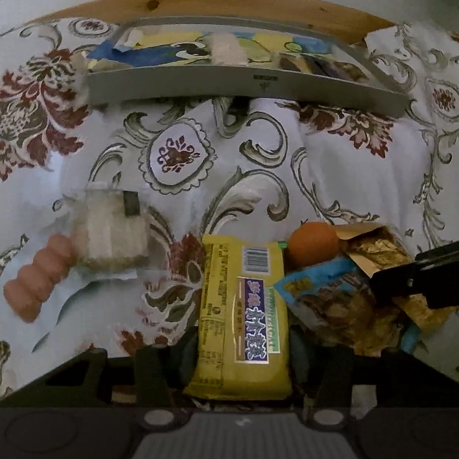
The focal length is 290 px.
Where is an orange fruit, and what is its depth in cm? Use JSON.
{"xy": [314, 243], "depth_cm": 18.9}
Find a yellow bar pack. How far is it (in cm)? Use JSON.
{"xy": [242, 317], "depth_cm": 15.5}
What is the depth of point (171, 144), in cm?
21.8
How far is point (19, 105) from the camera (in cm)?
18.5
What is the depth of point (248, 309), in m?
0.158
